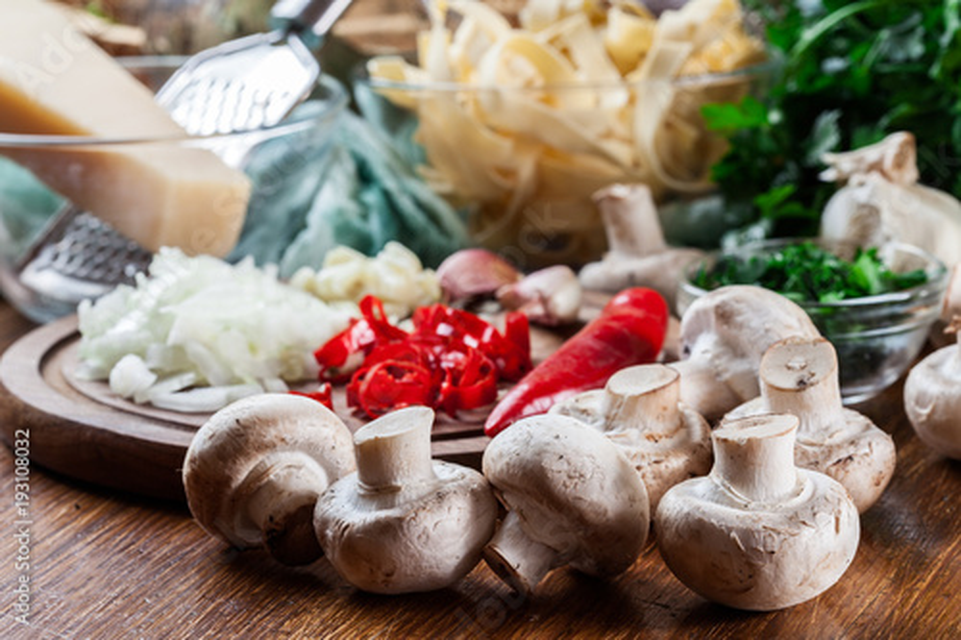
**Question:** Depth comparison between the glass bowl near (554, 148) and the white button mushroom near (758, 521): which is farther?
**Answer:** the glass bowl

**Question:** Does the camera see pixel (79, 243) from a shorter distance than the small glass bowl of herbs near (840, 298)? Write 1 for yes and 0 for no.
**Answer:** 0

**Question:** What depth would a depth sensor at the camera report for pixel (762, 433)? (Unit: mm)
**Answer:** 513 mm

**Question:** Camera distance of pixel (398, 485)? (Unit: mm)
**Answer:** 523 mm

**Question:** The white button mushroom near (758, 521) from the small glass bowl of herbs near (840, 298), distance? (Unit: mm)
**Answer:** 162 mm

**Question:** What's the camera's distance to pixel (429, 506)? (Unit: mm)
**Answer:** 517 mm

